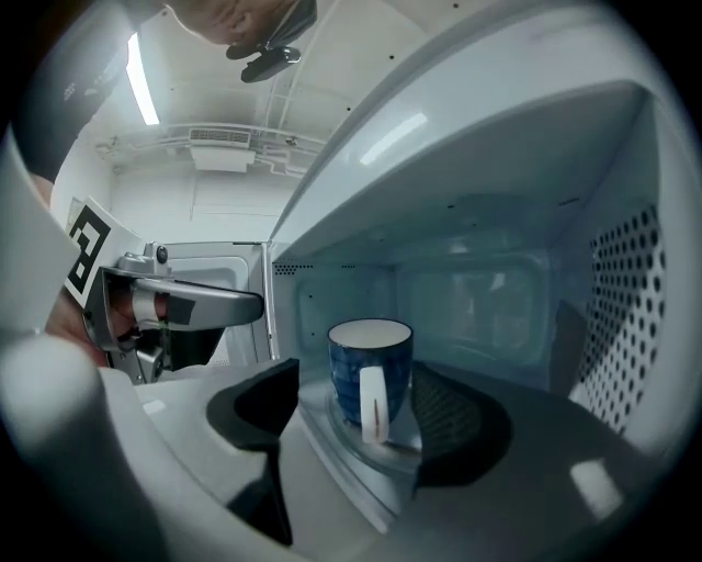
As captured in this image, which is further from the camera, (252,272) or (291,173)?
(291,173)

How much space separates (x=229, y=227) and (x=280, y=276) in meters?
3.178

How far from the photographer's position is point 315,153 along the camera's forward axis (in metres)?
2.564

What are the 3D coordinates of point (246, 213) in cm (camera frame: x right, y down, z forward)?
(-192.9, -120.2, 261.3)

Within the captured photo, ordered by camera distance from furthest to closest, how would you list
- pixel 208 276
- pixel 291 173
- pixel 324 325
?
pixel 291 173 → pixel 324 325 → pixel 208 276

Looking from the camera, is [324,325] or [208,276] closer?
[208,276]

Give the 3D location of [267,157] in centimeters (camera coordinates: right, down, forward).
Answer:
(-140.4, -201.5, 220.2)

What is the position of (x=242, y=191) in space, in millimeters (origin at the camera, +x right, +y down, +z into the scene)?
(-2030, -1635, 2551)

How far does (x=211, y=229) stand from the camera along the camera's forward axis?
2306mm

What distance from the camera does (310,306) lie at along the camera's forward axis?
0.857ft

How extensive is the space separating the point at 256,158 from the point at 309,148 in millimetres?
963

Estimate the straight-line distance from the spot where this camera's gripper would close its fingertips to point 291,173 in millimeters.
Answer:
3296

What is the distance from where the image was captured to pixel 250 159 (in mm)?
2103

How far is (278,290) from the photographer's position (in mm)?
230

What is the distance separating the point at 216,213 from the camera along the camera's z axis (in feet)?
7.656

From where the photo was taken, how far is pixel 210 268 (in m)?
0.193

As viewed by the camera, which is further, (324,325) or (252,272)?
(324,325)

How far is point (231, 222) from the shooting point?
2.490 meters

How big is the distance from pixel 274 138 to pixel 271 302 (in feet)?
11.080

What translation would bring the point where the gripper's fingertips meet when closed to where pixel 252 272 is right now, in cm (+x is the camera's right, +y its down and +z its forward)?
(-13.7, -6.3, 11.3)

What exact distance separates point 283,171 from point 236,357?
3.261 metres

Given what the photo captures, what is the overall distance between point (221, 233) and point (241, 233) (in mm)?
372

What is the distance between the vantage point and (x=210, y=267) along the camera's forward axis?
192mm

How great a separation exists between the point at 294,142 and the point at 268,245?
2635 mm

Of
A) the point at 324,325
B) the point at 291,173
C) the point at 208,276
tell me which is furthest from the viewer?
the point at 291,173
